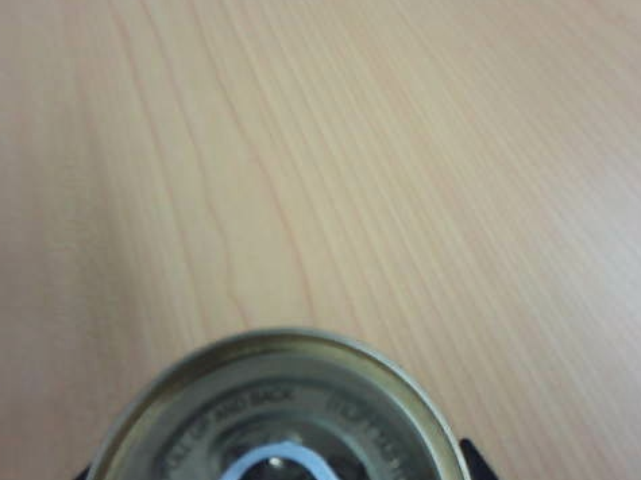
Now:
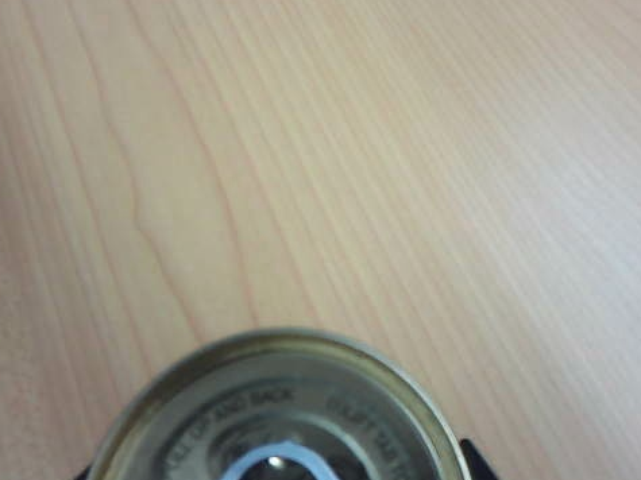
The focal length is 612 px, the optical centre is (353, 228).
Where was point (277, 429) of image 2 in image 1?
moved
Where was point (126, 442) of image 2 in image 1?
on the gripper
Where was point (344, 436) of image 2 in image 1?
moved
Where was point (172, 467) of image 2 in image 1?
moved
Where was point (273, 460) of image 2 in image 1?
moved
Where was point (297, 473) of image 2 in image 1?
moved
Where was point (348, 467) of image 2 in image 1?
moved
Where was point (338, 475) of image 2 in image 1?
moved
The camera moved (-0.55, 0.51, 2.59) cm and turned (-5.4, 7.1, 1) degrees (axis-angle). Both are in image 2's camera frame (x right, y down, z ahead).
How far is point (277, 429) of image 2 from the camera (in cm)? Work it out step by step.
In image 1: it moved, so can't triangulate
Depth by eye ≈ 9.0 cm
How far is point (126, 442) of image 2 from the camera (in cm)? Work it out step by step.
In image 1: it moves with the camera, so can't triangulate
Depth by eye ≈ 9.0 cm
